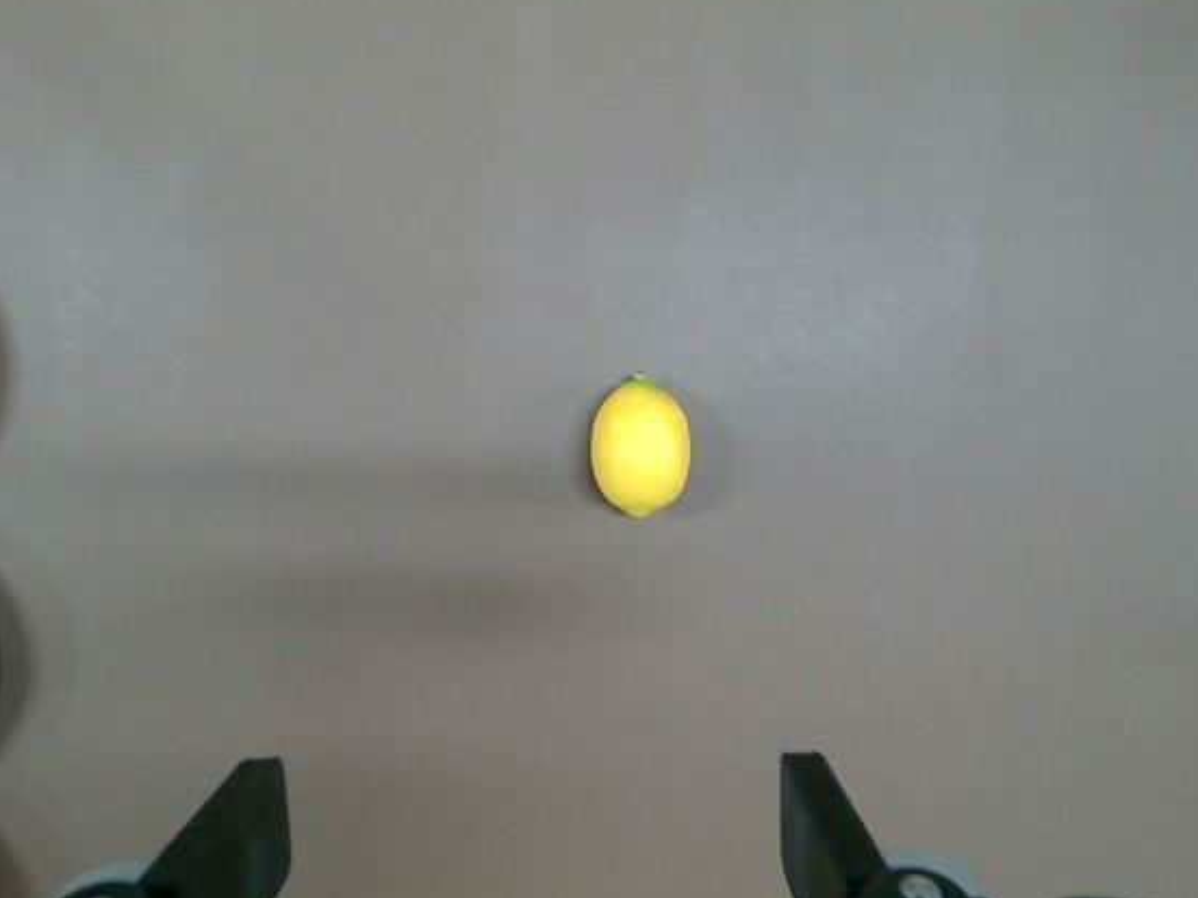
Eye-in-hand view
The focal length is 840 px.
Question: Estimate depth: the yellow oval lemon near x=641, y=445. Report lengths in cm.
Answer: 51.6 centimeters

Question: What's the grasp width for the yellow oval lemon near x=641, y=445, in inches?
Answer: 3.0 inches

